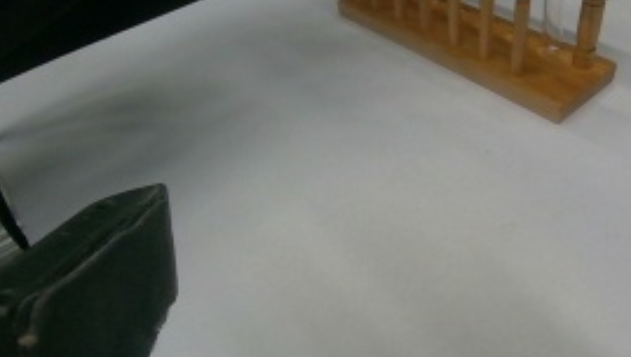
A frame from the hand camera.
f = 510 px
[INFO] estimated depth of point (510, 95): 34.9 centimetres
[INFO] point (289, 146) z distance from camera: 36.2 centimetres
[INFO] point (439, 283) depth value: 26.1 centimetres
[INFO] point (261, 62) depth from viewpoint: 44.7 centimetres
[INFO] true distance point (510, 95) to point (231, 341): 24.5 centimetres
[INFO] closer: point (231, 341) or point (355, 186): Point (231, 341)
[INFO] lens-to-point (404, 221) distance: 29.5 centimetres
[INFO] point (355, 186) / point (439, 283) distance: 8.7 centimetres
